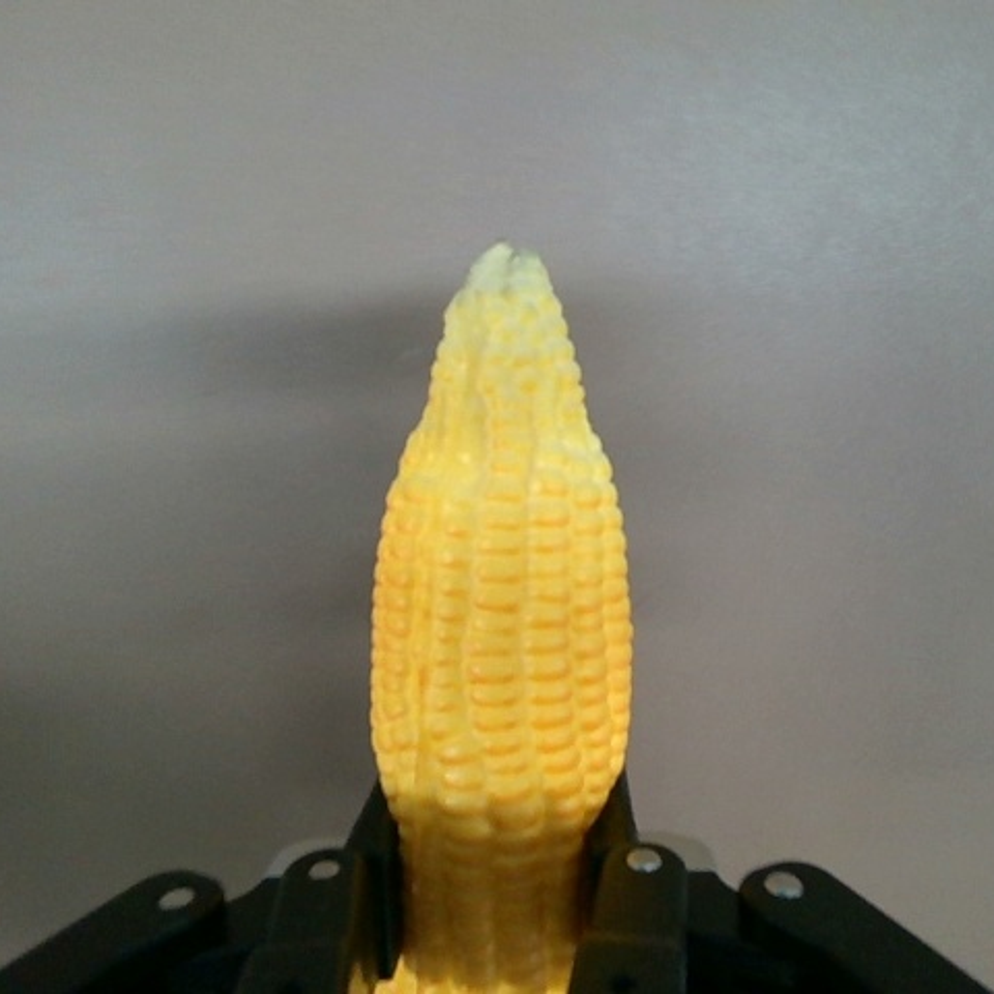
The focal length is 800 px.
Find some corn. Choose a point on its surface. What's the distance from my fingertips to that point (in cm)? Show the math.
Where the fingertips would meet: at (505, 792), depth ~ 16.4 cm
Corn: at (500, 709), depth ~ 11.6 cm
Forward = object depth - fingertip depth = 11.6 - 16.4 = -4.8 cm
Right of the fingertips ~ 0.2 cm
Down from the fingertips ~ -3.0 cm
Total distance = sqrt(forward**2 + right**2 + down**2) = sqrt((-4.8)**2 + 0.2**2 + (-3.0)**2) = 5.7 cm
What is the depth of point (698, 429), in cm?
28.7
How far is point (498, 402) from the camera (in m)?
0.122
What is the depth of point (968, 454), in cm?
28.3
